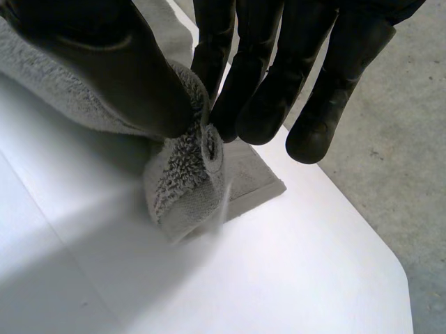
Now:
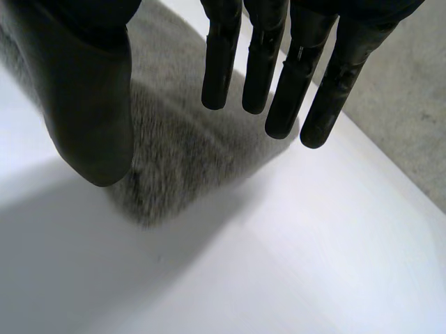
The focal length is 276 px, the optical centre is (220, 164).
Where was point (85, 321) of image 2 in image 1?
out of view
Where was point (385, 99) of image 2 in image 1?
[337, 133]
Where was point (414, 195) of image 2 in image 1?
[357, 231]
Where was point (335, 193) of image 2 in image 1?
[241, 240]
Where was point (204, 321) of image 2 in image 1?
out of view
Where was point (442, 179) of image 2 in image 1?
[389, 216]
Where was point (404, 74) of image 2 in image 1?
[354, 109]
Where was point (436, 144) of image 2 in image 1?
[384, 180]
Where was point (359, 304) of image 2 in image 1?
out of view
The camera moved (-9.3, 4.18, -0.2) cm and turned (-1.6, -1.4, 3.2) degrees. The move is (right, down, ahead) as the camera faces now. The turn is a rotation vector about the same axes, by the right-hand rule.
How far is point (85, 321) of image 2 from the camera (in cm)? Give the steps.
Match in image 1: out of view, so can't triangulate
Estimated depth ≈ 10.8 cm
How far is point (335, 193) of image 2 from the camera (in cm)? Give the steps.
Match in image 1: (241, 240)
Lens distortion: small
Corrected for the turn = (241, 240) rotated by (1.6, 1.4, -3.2) degrees = (252, 230)
Shift in x = 252 - 335 = -83 px
Pixels from centre = 252 - 220 = 32 px
Depth = (focal length · move right - pixels from centre · move ahead) / shift = (276 · (-9.3) - 32 · (-0.2)) / (-83) = (-2566.8 - (-6.4)) / (-83) = -2560.4 / (-83) = 30.8 cm
